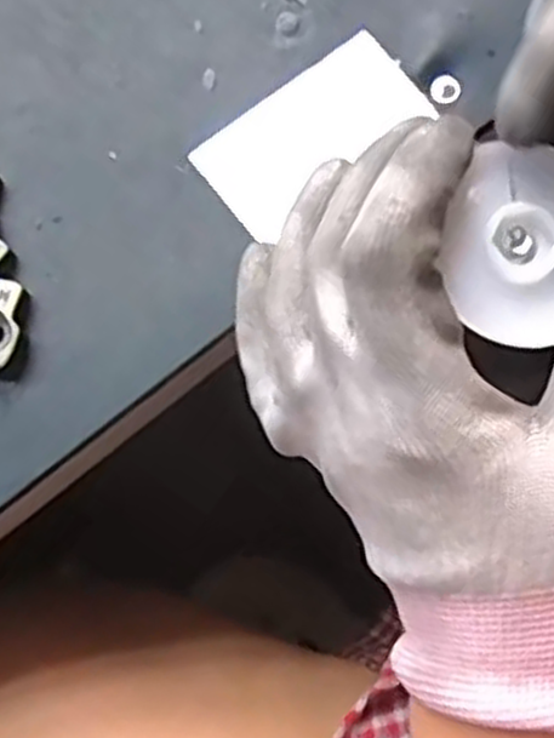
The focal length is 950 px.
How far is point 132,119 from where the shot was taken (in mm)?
326

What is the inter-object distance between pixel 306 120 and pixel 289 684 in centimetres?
23.3

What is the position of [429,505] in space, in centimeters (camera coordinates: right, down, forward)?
(3.6, 3.2, 21.9)

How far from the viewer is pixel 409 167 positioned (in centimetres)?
21.1

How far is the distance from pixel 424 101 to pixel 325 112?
0.03m

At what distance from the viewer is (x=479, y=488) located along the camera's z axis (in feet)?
0.70

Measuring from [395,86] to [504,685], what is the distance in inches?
7.67

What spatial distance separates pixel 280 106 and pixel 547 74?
12.7 centimetres

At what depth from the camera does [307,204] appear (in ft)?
0.85

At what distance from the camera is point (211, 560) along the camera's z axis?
17.12 inches

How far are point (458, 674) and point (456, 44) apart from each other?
209 millimetres

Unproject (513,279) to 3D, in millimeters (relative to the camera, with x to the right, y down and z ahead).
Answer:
(57, -22, 224)

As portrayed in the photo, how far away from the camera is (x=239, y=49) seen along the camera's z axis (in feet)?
1.08

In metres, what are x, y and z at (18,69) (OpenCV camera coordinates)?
(-0.087, -0.102, 0.332)

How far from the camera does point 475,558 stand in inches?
8.58

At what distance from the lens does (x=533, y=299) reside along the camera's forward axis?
0.735 feet

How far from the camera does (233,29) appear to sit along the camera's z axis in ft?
1.08

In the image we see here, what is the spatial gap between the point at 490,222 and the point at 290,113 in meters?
0.11
